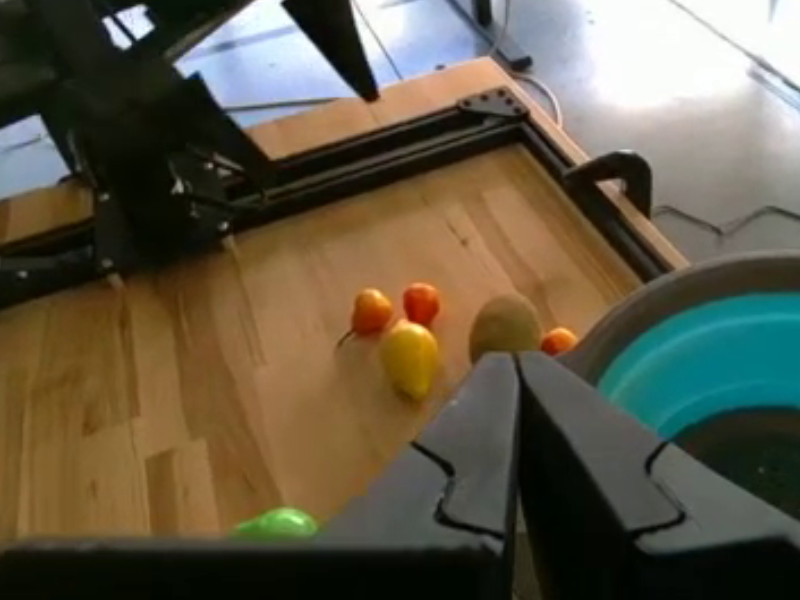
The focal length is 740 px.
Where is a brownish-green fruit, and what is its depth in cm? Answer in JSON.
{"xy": [508, 322], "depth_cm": 53.0}
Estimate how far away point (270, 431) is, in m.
0.535
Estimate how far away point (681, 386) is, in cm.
31.9
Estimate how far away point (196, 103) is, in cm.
33.7
